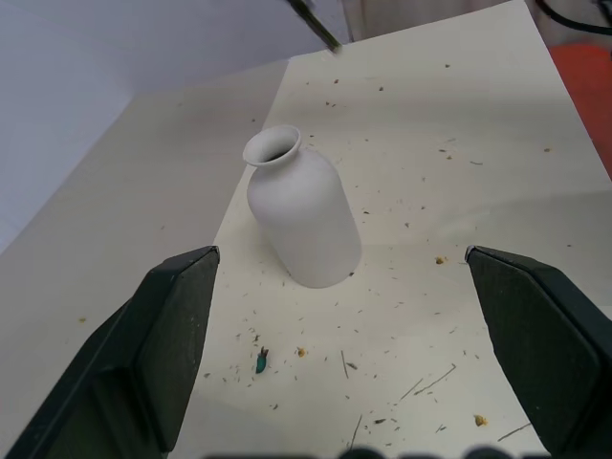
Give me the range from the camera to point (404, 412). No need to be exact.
254 mm
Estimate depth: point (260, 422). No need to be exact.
283 mm
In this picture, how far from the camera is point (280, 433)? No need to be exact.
273 mm
